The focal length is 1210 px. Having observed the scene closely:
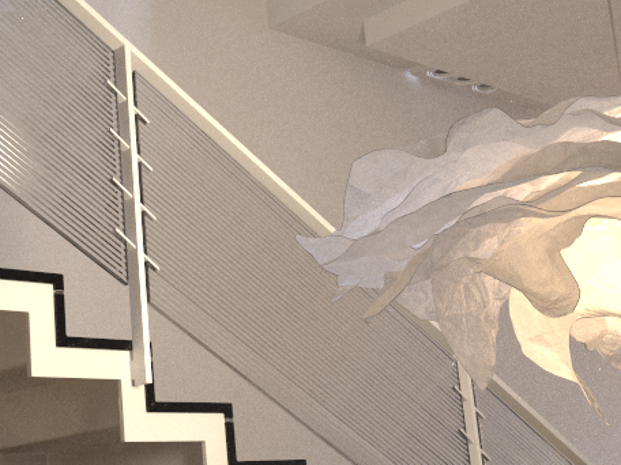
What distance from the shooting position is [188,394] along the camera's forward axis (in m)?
4.64

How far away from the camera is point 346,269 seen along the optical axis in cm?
219

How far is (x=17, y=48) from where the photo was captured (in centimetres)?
322

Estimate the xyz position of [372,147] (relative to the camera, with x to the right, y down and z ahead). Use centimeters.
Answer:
(30, -41, 587)

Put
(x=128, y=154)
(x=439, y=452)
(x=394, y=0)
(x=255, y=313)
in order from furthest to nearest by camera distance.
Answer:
(x=394, y=0) > (x=439, y=452) > (x=255, y=313) > (x=128, y=154)

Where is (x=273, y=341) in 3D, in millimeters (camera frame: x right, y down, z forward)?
(-116, 334, 3682)

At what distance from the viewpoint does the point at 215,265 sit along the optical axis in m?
3.58

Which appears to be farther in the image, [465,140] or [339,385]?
[339,385]

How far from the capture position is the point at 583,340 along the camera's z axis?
6.99ft

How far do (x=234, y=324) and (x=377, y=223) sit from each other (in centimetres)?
133

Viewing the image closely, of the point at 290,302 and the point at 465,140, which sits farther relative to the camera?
the point at 290,302

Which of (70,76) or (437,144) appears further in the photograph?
(70,76)

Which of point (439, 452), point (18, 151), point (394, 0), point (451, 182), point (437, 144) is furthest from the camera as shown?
point (394, 0)

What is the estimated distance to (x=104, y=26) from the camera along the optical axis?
3.46 meters

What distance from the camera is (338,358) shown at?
12.7 feet

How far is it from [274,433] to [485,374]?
115 inches

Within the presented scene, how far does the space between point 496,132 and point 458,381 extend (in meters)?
2.65

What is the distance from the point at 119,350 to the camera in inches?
130

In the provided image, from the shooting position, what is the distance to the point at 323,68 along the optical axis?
574 centimetres

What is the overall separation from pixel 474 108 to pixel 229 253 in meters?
3.28

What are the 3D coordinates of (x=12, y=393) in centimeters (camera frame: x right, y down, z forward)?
(-93, 51, 373)

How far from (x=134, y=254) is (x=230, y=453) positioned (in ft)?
2.14

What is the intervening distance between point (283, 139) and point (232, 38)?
50cm
